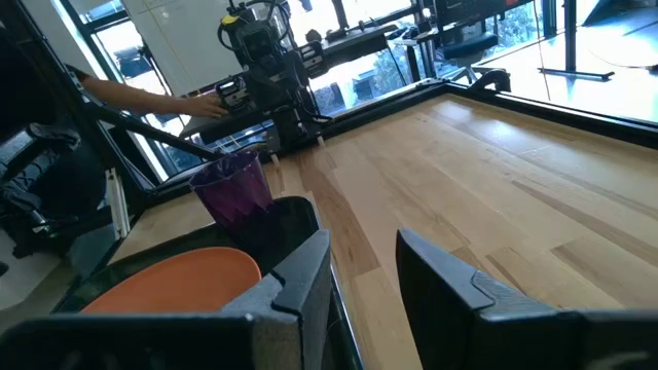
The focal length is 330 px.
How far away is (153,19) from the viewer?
268.1 cm

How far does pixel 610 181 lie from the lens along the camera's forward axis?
0.34 metres

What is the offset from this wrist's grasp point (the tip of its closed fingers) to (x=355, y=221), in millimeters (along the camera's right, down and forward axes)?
(16, 26, 318)

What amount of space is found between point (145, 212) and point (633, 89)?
2980 mm

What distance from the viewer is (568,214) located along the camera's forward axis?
1.038 feet

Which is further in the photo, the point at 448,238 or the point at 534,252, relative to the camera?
the point at 448,238

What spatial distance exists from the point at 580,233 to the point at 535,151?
170 millimetres

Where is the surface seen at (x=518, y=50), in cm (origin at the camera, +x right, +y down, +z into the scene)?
(199.1, -147.2, 356.9)

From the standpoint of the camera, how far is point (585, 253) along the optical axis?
10.76 inches

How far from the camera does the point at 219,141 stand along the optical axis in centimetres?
102.1

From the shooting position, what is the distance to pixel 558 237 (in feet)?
0.97

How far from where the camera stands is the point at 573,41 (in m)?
2.91

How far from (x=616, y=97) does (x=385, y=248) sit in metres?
2.72

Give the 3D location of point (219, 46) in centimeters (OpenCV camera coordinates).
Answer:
(-97.4, -119.0, 280.9)

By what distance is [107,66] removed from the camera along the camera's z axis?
9.439 ft

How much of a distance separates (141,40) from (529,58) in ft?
12.27

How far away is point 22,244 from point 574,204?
96.5cm

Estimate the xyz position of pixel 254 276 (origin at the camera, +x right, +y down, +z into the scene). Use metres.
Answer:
(-0.080, 0.090, 0.331)

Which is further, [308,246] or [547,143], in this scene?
[547,143]

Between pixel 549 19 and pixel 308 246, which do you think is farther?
pixel 549 19

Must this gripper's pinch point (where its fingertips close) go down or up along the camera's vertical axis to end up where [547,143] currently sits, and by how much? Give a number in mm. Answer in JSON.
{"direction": "up", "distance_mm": 76}

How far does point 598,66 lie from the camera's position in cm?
281.2

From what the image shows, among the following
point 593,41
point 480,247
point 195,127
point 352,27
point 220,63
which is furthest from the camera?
point 593,41

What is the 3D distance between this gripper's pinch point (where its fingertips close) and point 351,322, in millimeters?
207

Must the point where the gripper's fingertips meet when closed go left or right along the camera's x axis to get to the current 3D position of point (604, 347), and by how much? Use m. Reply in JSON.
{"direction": "right", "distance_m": 0.018}

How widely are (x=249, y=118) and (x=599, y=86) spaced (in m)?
2.73

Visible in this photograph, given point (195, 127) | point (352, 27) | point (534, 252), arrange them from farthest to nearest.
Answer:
point (352, 27) → point (195, 127) → point (534, 252)
